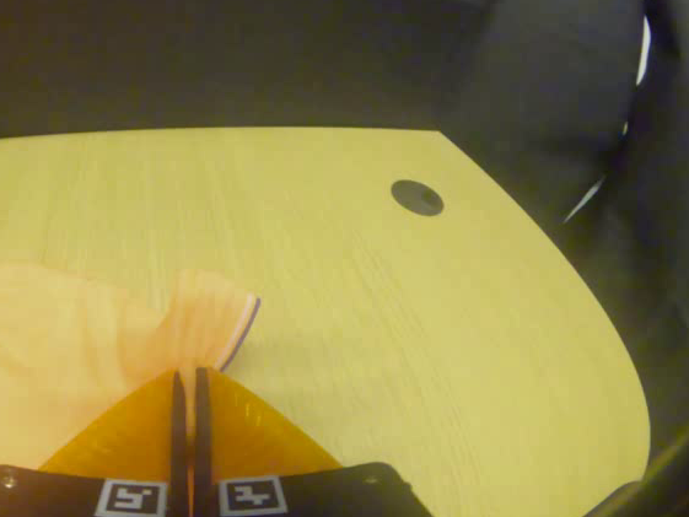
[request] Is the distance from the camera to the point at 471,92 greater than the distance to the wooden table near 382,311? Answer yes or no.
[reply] Yes
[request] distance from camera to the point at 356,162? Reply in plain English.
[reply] 359 millimetres, roughly.
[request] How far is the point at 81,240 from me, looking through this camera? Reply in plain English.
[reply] Maybe 207 millimetres.
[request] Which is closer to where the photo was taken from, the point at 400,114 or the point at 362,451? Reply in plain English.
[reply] The point at 362,451 is in front.
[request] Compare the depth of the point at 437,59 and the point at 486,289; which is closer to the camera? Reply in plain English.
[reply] The point at 486,289 is nearer.
